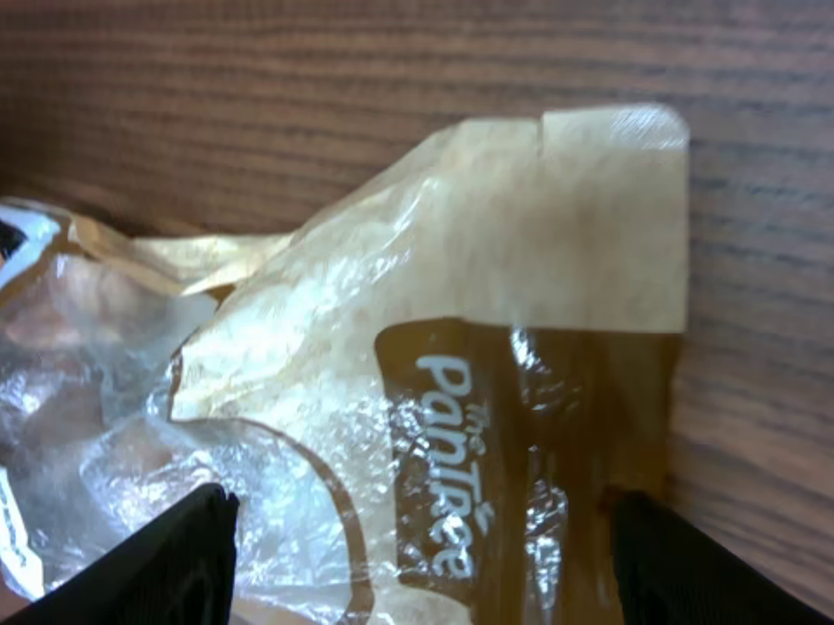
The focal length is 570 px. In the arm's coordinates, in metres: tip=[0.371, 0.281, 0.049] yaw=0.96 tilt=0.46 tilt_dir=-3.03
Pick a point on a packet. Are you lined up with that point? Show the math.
Packet: at (414, 384)
Going straight down, the gripper lands at: (490, 443)
Offset right in the image: about -0.018 m
Offset up in the image: about 0.013 m
Image right, in the arm's axes = (cos(yaw), sin(yaw)) = (cos(0.96), sin(0.96)) = (0.574, 0.819)
Image up, in the arm's axes = (-sin(yaw), cos(yaw)) = (-0.819, 0.574)
Move = offset right * image right + offset up * image up = -0.018 * (0.574, 0.819) + 0.013 * (-0.819, 0.574) = (-0.021, -0.007) m
Goal = tip + move = (0.371, 0.281) + (-0.021, -0.007) = (0.350, 0.274) m
Length of the move = sqrt((-0.021)^2 + (-0.007)^2) = 0.022 m
Lined up (within 0.02 m)? 0.022 >= 0.02, so no
